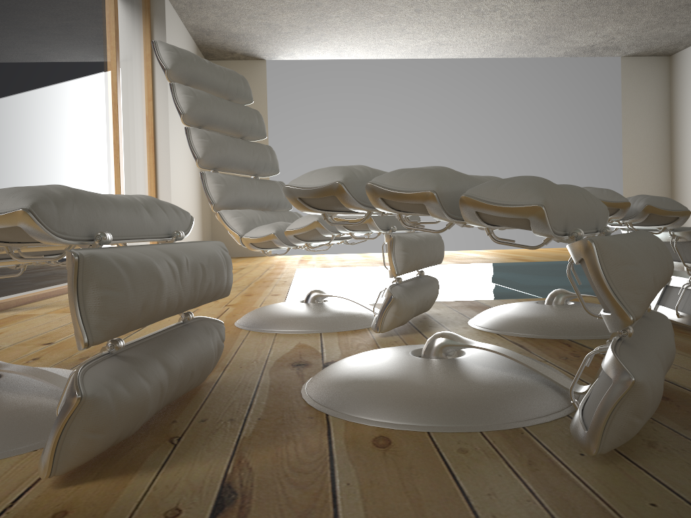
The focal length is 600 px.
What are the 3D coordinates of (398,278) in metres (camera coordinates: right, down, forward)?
(0.16, 0.11, 1.84)

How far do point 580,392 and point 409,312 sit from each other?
80cm

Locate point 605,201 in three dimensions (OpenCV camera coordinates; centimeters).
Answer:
(70, -11, 162)

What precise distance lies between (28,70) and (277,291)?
1.67m

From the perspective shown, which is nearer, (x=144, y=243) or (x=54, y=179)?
(x=54, y=179)

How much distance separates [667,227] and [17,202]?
64.1 inches

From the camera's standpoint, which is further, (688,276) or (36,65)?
(688,276)

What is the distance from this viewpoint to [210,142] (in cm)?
198

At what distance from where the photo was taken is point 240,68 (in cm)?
744

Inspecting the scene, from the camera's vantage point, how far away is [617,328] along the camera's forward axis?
779 millimetres

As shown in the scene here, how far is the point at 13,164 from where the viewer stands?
2.81 metres

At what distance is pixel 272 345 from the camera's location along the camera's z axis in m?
1.66

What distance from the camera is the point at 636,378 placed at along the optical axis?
762mm

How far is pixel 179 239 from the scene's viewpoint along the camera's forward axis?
3.77 ft

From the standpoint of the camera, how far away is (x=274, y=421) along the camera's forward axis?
1.00 m

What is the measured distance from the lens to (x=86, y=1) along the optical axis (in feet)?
12.5

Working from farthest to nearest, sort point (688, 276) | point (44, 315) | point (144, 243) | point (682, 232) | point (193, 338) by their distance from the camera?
point (144, 243) → point (688, 276) → point (44, 315) → point (682, 232) → point (193, 338)

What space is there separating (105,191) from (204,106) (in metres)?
2.34

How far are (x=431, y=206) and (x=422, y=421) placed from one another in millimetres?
342

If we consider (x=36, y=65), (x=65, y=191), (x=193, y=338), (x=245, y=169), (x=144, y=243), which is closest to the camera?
(x=65, y=191)

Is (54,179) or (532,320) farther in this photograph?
(54,179)

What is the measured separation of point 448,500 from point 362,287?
8.26ft

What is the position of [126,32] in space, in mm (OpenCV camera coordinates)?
(-1702, -1625, 4649)
